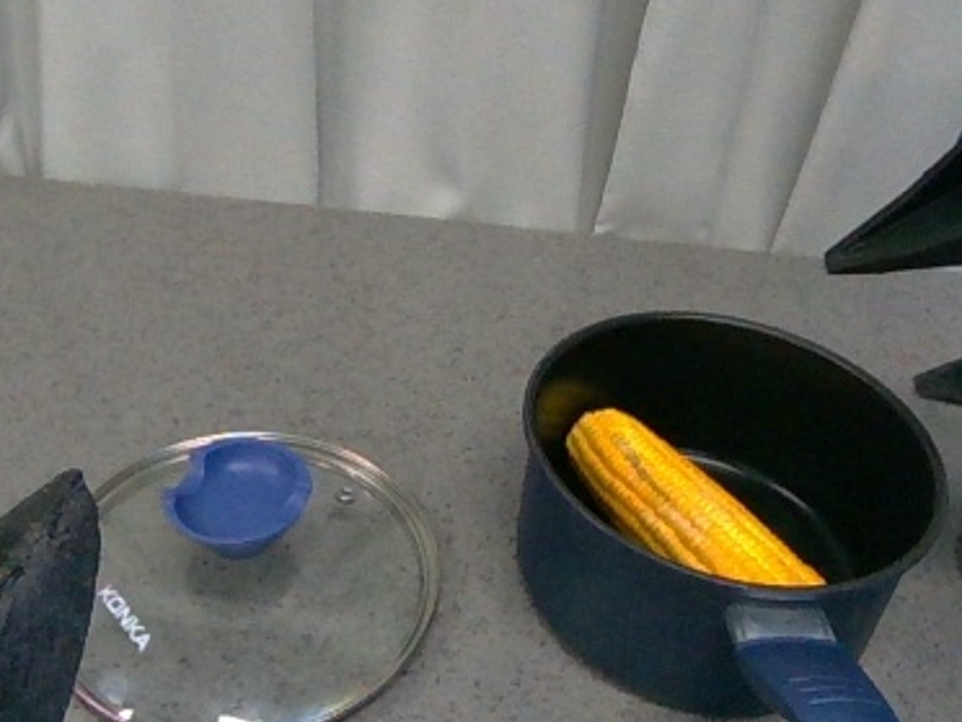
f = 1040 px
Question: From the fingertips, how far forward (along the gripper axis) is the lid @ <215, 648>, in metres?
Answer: 0.214 metres

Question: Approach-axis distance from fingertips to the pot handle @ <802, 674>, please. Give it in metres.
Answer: 0.142 metres

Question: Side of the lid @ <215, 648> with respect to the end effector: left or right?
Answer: left

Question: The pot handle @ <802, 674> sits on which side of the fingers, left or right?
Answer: right

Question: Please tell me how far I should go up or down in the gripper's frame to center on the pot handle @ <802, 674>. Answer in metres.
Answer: 0.187 metres down

